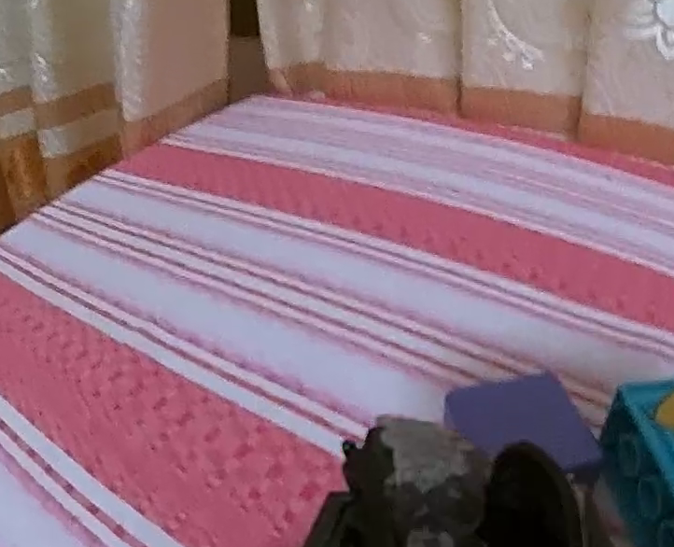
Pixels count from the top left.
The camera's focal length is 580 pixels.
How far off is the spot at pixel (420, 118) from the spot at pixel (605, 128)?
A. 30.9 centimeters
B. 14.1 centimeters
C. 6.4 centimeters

B.

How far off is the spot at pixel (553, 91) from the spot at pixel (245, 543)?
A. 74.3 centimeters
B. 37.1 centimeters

B.

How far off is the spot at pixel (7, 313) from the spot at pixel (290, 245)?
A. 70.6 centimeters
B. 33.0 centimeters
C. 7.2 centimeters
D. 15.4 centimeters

D.

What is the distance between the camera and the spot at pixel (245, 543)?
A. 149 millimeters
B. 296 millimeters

A.

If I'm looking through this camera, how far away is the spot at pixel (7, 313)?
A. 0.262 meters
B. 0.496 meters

A.

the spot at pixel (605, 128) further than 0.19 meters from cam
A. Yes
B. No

A.

